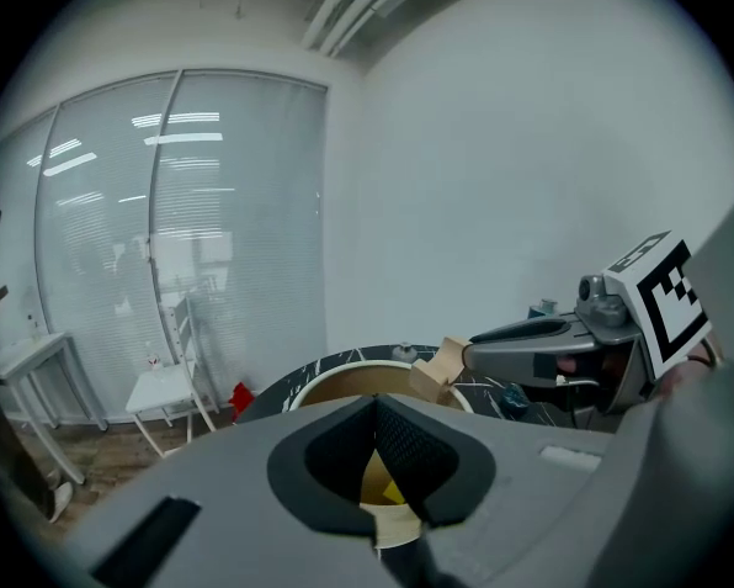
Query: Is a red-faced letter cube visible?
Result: no
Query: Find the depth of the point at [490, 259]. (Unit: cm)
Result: 58.2
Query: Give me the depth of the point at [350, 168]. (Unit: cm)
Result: 111.9
